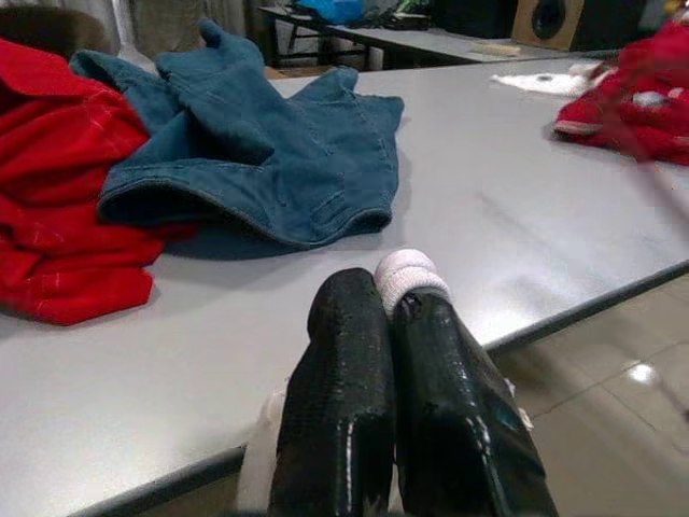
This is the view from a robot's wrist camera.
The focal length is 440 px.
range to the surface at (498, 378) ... 7 centimetres.
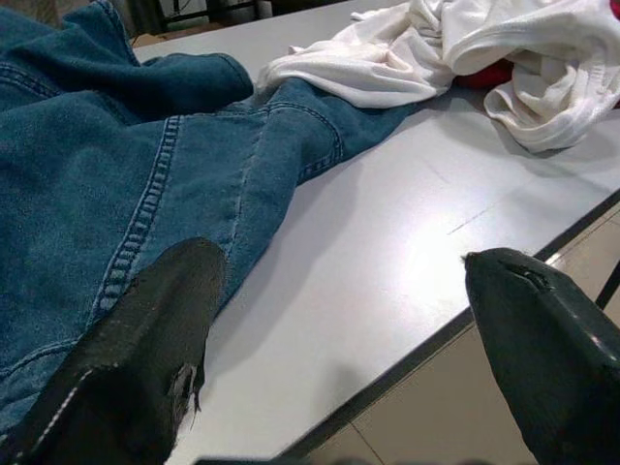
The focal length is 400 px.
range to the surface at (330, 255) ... 23 centimetres.
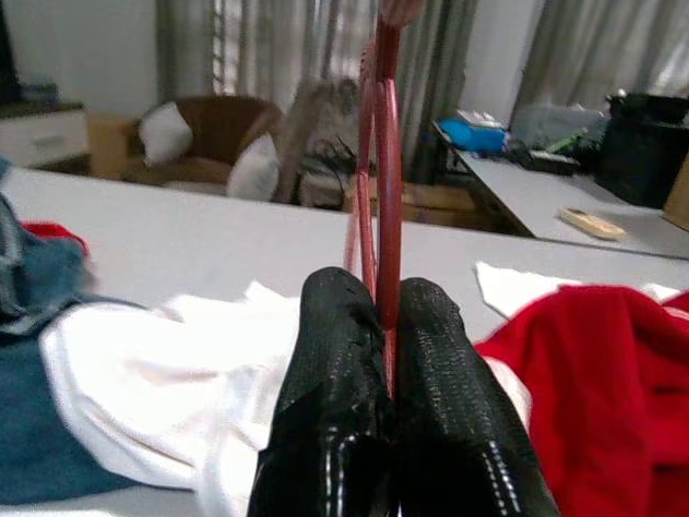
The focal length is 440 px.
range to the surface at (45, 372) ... 26 centimetres.
